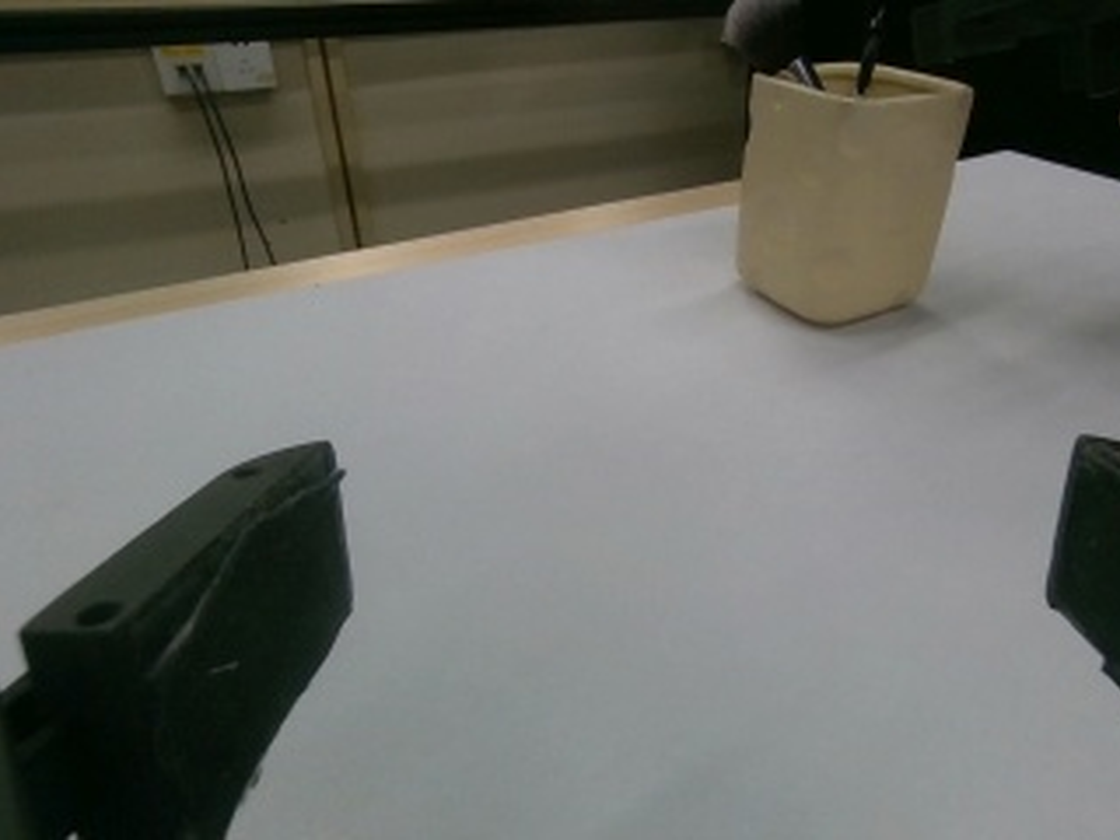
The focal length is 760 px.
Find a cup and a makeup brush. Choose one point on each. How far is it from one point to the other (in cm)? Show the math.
Cup: at (852, 155), depth: about 32.6 cm
Makeup brush: at (775, 47), depth: about 34.9 cm
Difference in the image plane: about 6.5 cm
Depth difference = 34.9 - 32.6 = 2.3 cm
Total distance = sqrt(difference in the image plane^2 + depth difference^2) = sqrt(6.5^2 + 2.3^2) = 6.9 cm
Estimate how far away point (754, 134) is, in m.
0.366
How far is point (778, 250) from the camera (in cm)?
37.3
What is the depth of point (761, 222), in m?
0.379
